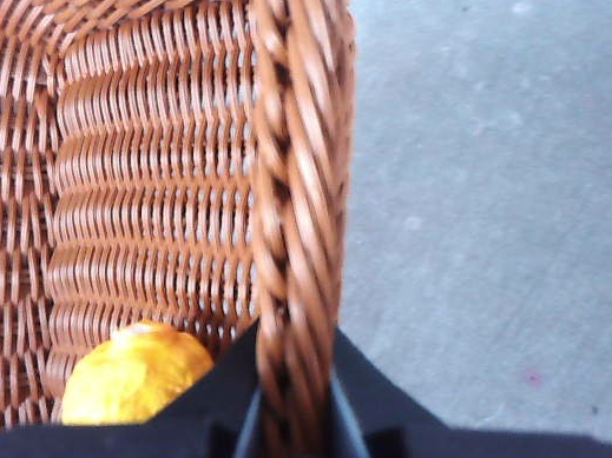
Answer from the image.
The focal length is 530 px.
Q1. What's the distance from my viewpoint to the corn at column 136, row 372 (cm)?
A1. The depth is 15.3cm.

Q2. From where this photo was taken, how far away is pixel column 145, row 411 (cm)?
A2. About 14.6cm from the camera.

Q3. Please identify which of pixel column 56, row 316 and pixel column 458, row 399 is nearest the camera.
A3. Pixel column 56, row 316, by the look of it.

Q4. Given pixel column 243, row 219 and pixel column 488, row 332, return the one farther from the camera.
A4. I'd go with pixel column 488, row 332.

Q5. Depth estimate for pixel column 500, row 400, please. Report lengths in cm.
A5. Looks like 33.4cm.

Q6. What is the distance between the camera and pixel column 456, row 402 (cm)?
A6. Depth: 34.0cm.

